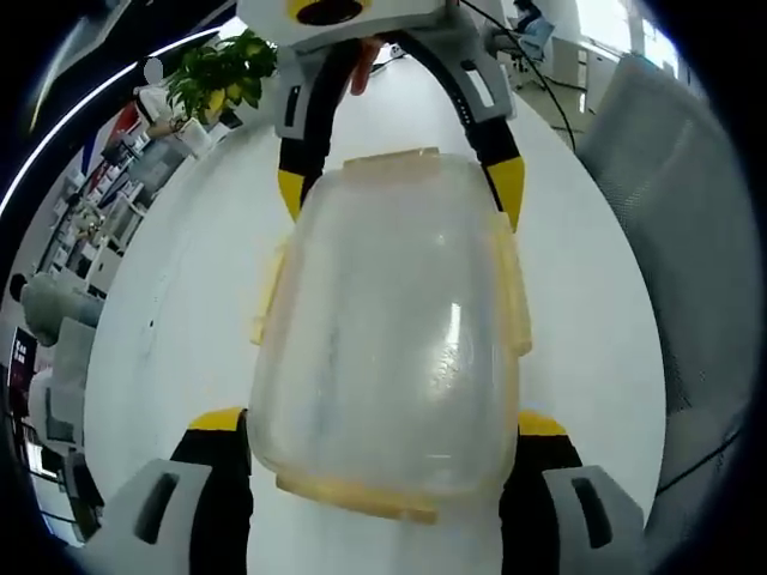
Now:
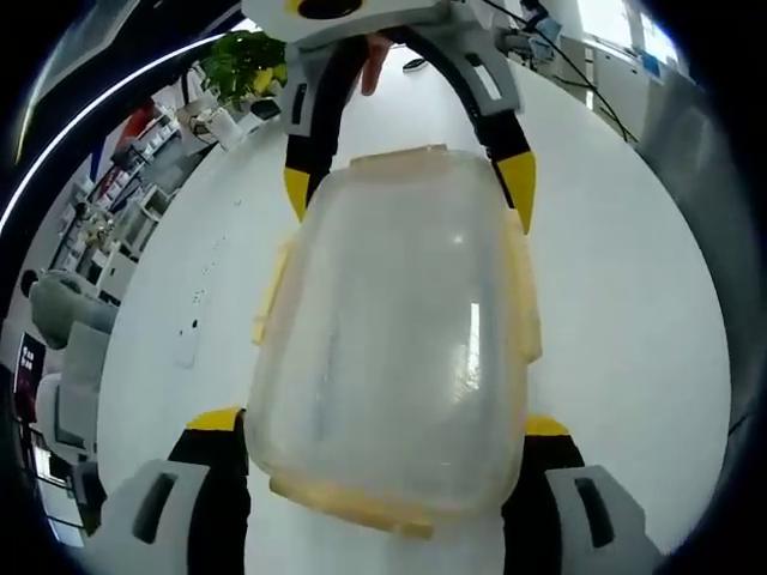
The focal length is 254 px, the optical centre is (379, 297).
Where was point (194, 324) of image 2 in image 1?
[151, 323]
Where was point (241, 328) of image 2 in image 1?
[176, 328]
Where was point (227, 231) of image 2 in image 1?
[179, 245]
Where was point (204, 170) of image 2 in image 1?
[179, 177]
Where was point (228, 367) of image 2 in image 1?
[167, 356]
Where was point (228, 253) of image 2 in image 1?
[177, 265]
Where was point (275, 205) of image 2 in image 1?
[211, 225]
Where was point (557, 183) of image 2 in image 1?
hidden
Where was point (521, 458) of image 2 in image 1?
on the gripper
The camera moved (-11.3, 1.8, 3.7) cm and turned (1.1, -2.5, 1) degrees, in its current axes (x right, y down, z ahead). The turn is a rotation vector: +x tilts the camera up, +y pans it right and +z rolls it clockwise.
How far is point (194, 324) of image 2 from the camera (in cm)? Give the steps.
Same point in image 1: (151, 323)
Lens distortion: too large to triangulate
Depth by eye ≈ 25.2 cm
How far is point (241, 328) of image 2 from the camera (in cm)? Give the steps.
Same point in image 1: (176, 328)
Lens distortion: too large to triangulate
Depth by eye ≈ 21.8 cm
